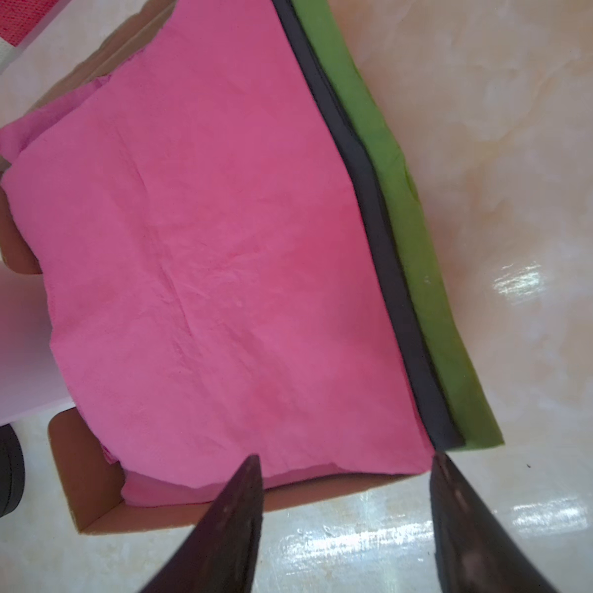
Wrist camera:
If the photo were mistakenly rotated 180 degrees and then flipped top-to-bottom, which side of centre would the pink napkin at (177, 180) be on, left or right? right
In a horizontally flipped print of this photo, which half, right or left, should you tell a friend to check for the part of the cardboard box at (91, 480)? right
